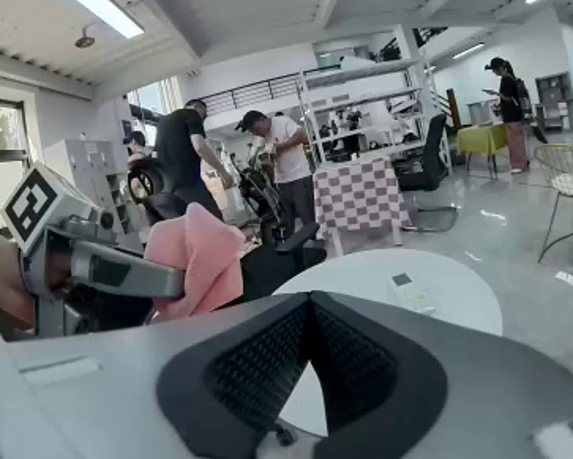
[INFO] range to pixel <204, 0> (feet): 5.9
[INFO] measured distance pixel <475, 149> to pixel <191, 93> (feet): 16.2
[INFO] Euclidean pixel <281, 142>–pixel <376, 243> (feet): 3.9
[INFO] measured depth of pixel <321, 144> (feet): 9.2
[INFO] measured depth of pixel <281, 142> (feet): 6.3
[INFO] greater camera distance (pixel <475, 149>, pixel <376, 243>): pixel <475, 149>
